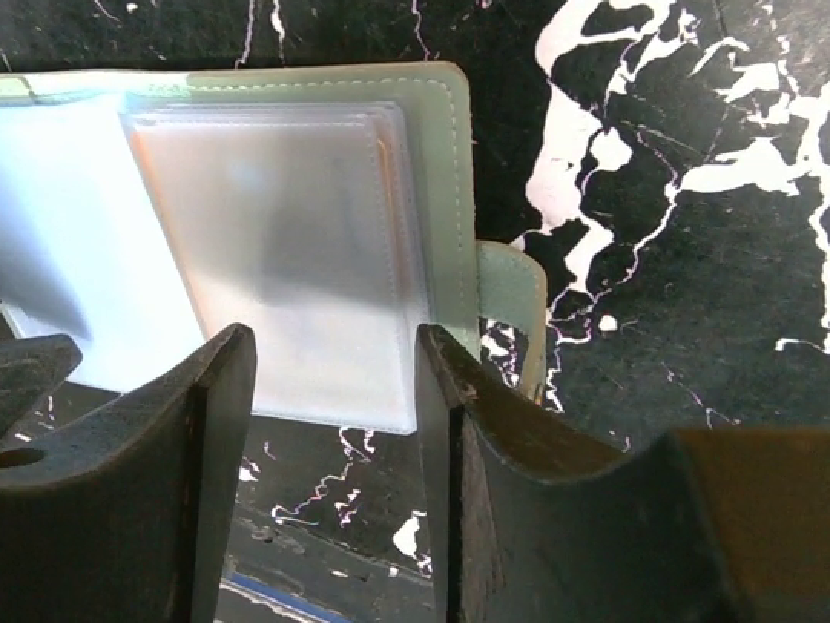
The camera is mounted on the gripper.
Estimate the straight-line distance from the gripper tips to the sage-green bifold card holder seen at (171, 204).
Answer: Around 5 centimeters.
